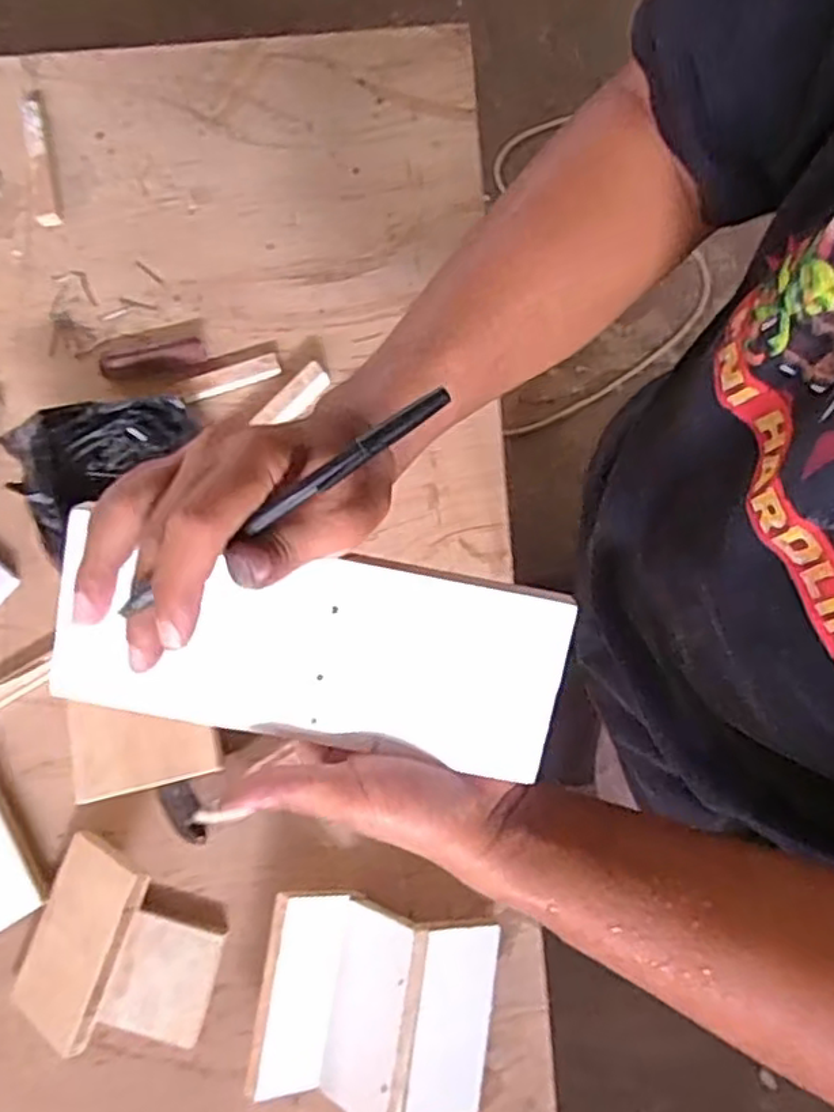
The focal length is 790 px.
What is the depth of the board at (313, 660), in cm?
35.6
